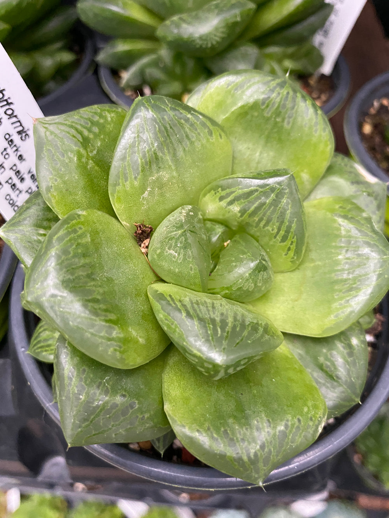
**Estimate the distance between the camera and the gray plastic pot in background at pixel [328, 107]. Roughly is fine.**
approximately 22 cm

**what's the real distance the gray plastic pot in background at pixel [328, 107] to the fleshy green leaf at pixel [244, 413]
Roughly is fine.**
approximately 14 cm

**Which is farther away in this picture, the point at [148, 16] or the point at [293, 216]?**
the point at [148, 16]

**Tell me the depth offset from the fleshy green leaf at pixel [244, 413] to the point at [44, 42]. Roughly is fine.**
approximately 7 cm

**How far from the camera would you say the point at [169, 238] is? Roughly is fine.**
approximately 12 cm

